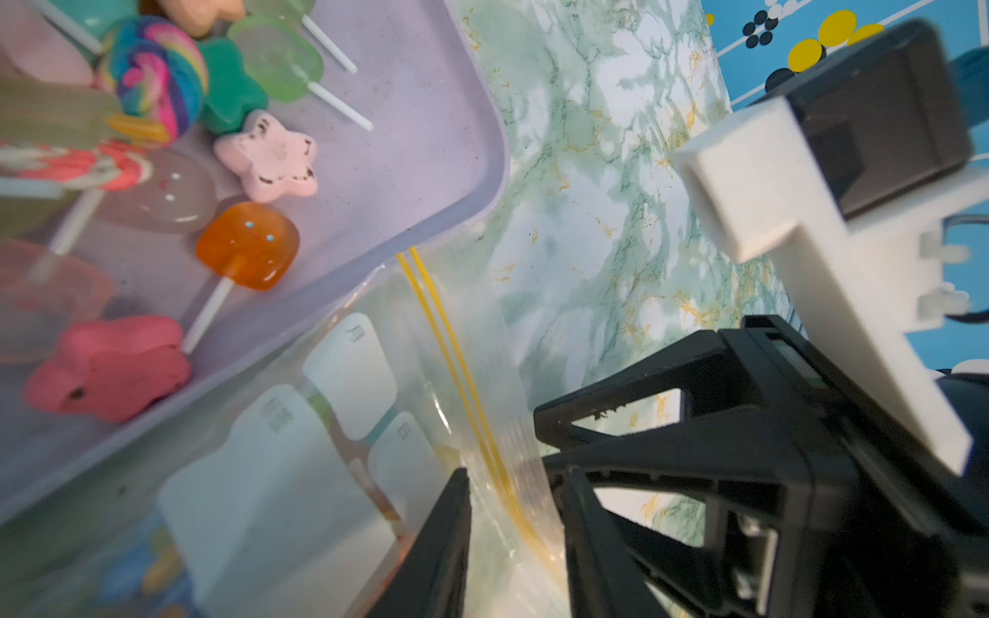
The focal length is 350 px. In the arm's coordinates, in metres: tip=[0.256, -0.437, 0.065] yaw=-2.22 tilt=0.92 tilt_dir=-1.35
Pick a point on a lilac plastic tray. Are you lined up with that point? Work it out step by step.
Lilac plastic tray: at (413, 176)
Where the gripper would land if it went straight down: (431, 452)
Gap right in the image: about -0.014 m
Gap up in the image: about 0.100 m
Image right, in the arm's axes = (cos(yaw), sin(yaw)) = (cos(-2.22), sin(-2.22)) = (-0.605, -0.797)
Image up, in the arm's axes = (-sin(yaw), cos(yaw)) = (0.797, -0.605)
Move = gap right * image right + gap up * image up = -0.014 * (-0.605, -0.797) + 0.100 * (0.797, -0.605) = (0.088, -0.049) m
New position = tip + move = (0.256, -0.437) + (0.088, -0.049) = (0.344, -0.486) m
Length of the move = sqrt(0.088^2 + (-0.049)^2) = 0.101 m
Lined up (within 0.02 m)? 0.101 >= 0.02, so no
